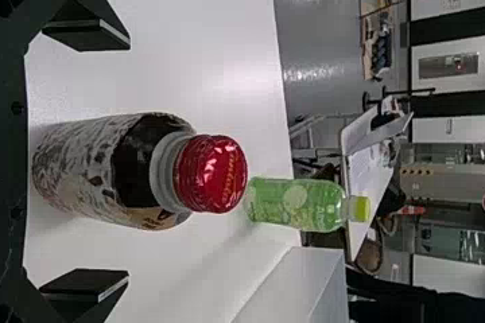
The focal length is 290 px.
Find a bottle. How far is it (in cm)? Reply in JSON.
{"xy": [128, 171], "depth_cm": 13.3}
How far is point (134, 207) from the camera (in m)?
0.137
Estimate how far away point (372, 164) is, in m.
1.535
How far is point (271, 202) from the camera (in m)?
0.359
